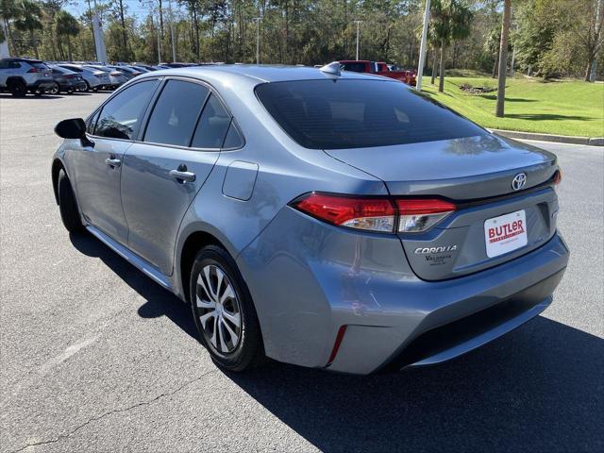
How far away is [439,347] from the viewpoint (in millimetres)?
2250

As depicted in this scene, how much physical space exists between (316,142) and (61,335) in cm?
216

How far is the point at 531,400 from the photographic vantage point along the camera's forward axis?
2.63 metres

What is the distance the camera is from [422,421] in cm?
247

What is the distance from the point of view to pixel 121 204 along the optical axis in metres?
3.63

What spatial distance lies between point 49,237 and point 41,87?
23221mm

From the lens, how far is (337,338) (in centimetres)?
215

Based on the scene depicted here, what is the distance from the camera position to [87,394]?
2.69 metres

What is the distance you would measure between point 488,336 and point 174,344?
1899mm

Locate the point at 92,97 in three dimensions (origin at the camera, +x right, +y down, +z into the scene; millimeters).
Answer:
(-10851, -6657, 25672)

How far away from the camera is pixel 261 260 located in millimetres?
2314

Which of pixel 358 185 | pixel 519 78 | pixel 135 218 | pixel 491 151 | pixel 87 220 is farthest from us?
pixel 519 78

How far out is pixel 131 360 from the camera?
2.99 m

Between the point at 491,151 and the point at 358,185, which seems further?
the point at 491,151

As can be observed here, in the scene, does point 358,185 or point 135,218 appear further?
point 135,218

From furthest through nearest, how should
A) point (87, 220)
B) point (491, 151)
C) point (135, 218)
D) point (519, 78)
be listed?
point (519, 78), point (87, 220), point (135, 218), point (491, 151)

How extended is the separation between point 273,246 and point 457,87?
174 ft

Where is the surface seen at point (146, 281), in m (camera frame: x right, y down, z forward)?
(-1.29, 0.46, 4.14)

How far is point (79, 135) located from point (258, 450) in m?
3.15

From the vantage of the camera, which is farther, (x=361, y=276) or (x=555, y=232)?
(x=555, y=232)

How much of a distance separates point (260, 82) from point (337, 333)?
1.56 m

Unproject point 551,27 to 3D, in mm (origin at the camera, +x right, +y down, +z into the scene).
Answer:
(26929, -21431, 53594)

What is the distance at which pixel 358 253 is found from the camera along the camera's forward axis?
206 cm
